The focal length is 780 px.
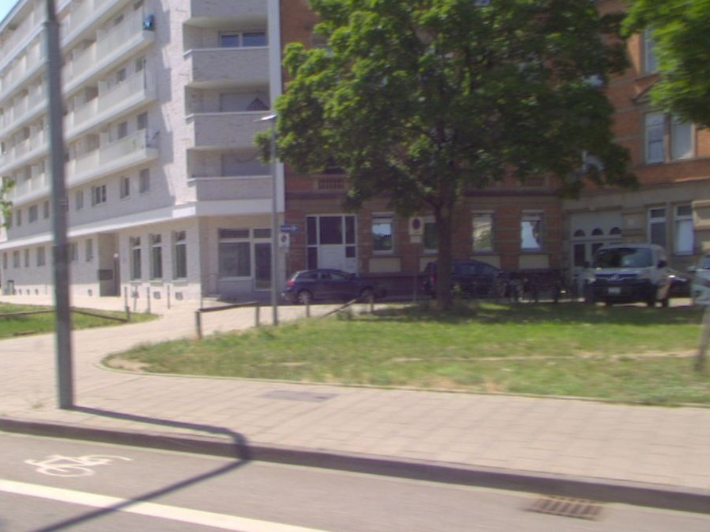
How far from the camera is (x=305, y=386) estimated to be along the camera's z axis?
9.72 metres

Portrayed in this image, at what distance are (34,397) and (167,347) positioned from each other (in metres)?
4.13

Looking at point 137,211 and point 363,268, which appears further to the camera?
point 137,211

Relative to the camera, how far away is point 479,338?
14404 millimetres

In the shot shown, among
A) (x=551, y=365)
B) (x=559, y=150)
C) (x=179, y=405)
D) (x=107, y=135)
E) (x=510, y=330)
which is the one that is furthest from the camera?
(x=107, y=135)

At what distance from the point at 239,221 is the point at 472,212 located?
10.9 meters

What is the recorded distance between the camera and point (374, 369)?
429 inches

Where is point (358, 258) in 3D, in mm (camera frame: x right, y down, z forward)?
(94, -314, 35884)

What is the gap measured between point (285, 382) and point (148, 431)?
2.77 m

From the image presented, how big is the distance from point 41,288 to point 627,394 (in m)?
54.4

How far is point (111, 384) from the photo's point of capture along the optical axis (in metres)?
10.1

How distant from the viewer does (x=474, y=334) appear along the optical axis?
604 inches

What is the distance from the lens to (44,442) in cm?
754

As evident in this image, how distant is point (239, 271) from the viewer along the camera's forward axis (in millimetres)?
40448

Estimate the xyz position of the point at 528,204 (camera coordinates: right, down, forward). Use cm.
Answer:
(805, -273, 3768)

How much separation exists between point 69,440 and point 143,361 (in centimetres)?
494

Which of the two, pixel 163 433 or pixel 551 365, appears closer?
pixel 163 433

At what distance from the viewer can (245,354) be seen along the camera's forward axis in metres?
13.2

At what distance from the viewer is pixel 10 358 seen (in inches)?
524

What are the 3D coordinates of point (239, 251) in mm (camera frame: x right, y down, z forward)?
(-6113, -703, 40481)

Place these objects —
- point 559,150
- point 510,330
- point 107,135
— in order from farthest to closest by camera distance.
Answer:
point 107,135 → point 559,150 → point 510,330

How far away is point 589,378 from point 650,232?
26890mm

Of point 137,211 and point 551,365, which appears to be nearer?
point 551,365
